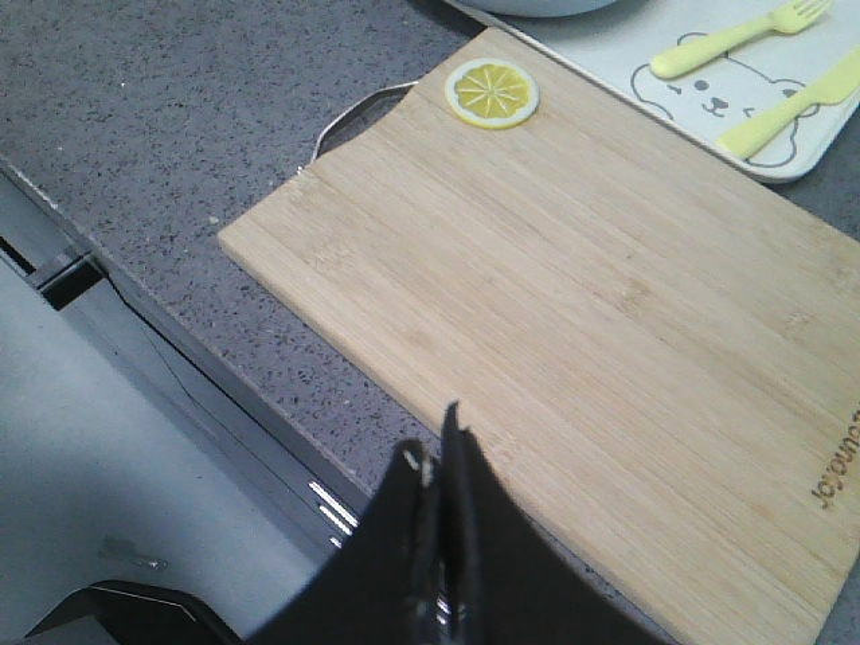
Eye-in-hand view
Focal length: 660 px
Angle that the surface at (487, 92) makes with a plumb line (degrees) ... 89
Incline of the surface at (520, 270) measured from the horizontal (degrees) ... 1
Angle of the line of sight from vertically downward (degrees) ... 29
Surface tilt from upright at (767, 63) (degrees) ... 90
